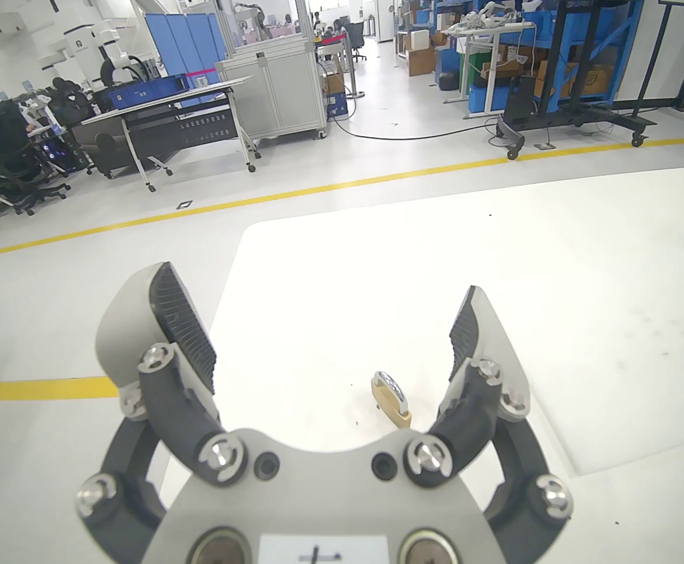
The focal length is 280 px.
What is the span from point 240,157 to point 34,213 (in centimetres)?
258.5

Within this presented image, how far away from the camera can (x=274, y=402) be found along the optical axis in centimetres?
28.7

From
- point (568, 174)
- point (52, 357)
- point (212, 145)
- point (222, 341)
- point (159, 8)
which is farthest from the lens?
point (159, 8)

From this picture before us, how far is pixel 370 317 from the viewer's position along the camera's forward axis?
1.122 ft

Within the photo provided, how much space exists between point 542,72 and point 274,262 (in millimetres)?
2968

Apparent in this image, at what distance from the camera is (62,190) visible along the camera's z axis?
335.4 centimetres

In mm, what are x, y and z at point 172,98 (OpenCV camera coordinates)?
(-1382, -1489, 2102)

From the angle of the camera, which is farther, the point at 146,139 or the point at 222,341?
the point at 146,139

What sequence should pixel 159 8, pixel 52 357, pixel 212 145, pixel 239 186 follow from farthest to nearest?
1. pixel 159 8
2. pixel 212 145
3. pixel 239 186
4. pixel 52 357

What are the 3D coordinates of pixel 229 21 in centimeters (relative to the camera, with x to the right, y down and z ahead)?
(-101.7, -236.0, 229.4)

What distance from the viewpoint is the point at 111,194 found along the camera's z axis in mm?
2809

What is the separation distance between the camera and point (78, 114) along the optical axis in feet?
9.551

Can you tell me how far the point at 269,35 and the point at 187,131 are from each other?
1.187 m

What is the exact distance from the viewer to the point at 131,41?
5151 millimetres

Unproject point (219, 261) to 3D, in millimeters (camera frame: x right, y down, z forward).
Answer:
(-762, -129, 1706)

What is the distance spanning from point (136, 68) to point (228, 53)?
1670 mm

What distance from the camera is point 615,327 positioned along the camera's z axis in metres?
0.290

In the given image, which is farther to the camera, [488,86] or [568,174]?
[488,86]

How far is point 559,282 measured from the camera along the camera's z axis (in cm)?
33.9

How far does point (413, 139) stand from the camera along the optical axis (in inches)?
98.95

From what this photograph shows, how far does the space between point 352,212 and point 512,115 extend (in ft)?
7.353

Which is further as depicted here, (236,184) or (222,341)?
(236,184)

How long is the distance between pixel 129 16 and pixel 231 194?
6.683 metres
